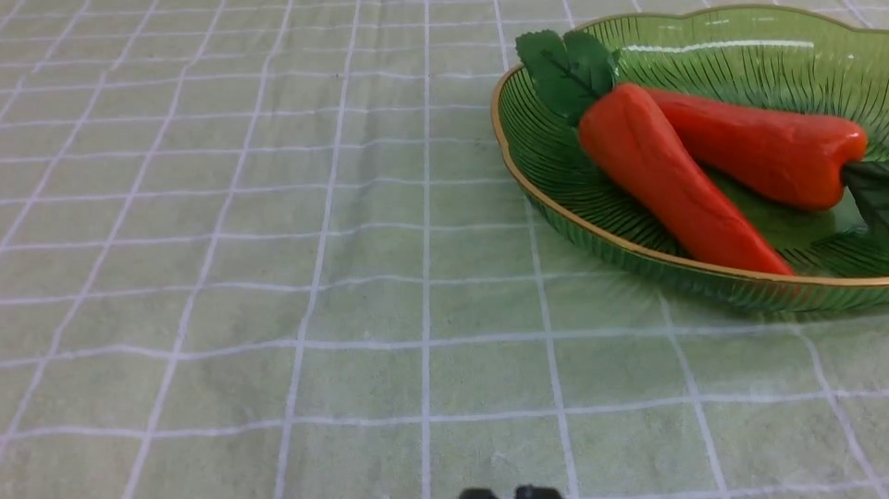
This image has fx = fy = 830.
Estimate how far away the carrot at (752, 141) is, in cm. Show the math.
Physical size: about 3.4 cm
Edge pixels: (746, 186), (758, 109)
Size in the image = sqrt((758 - 746)^2 + (186 - 109)^2) = 78 px
Depth = focal length * physical size / size in the image = 830 * 3.4 / 78 = 36.2 cm
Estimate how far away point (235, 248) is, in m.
0.375
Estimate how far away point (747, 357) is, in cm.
31.5
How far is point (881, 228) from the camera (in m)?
0.349
